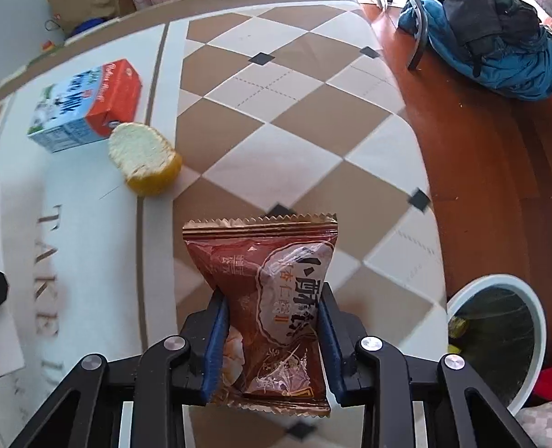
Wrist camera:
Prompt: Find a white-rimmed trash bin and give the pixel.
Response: x=498, y=336

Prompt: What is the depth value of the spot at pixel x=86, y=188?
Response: Around 162 millimetres.

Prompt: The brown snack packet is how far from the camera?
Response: Around 106 millimetres.

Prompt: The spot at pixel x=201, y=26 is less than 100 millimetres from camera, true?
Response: No.

